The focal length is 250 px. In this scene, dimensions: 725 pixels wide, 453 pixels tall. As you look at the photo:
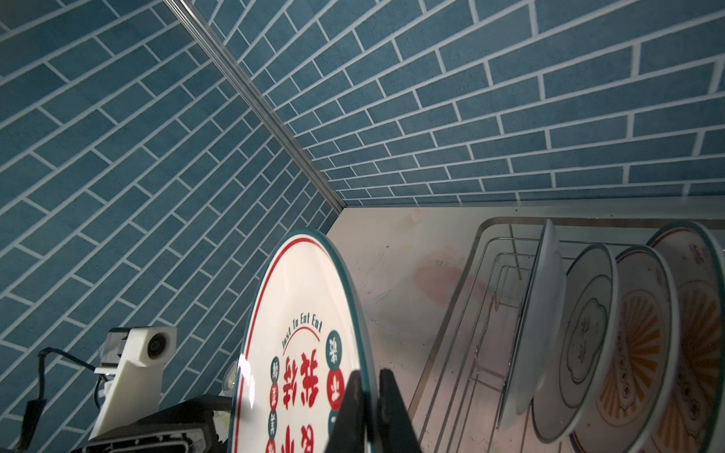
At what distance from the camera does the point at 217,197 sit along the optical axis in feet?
2.138

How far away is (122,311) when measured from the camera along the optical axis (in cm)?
53.4

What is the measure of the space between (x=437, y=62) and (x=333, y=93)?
245 millimetres

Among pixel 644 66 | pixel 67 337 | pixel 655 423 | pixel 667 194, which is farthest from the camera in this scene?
pixel 67 337

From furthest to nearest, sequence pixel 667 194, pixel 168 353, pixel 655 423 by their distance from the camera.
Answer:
pixel 667 194 → pixel 168 353 → pixel 655 423

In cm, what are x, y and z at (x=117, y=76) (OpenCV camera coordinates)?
(-50.6, -30.3, 51.3)

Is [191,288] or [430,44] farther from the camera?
[191,288]

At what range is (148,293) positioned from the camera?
0.564 m

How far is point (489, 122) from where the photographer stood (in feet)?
1.439

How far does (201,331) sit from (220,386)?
156mm

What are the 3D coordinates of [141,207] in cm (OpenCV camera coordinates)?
(-49.0, -6.1, 54.9)

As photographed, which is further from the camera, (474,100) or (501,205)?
(501,205)

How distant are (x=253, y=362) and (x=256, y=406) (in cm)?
3.0

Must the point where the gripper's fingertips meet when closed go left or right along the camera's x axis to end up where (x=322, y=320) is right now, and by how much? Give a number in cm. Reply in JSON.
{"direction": "left", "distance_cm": 2.6}

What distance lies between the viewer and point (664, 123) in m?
0.326

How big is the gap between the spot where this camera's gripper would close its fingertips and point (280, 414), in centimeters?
11.8

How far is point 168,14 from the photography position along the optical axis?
22.23 inches

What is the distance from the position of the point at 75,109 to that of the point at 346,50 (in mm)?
515

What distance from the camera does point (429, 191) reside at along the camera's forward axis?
0.644m

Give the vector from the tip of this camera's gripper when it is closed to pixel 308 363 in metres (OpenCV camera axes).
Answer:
(-0.035, 0.021, 0.059)

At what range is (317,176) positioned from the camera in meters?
0.833

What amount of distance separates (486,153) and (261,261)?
2.071 ft

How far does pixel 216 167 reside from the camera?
2.121 feet

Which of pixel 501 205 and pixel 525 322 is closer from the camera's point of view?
pixel 525 322

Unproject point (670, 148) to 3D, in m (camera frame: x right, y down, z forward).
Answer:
(0.405, -0.113, 0.342)

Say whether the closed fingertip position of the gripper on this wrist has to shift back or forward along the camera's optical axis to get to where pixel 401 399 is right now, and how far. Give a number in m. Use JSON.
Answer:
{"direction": "back", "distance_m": 0.017}

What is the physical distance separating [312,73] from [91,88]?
1.372ft
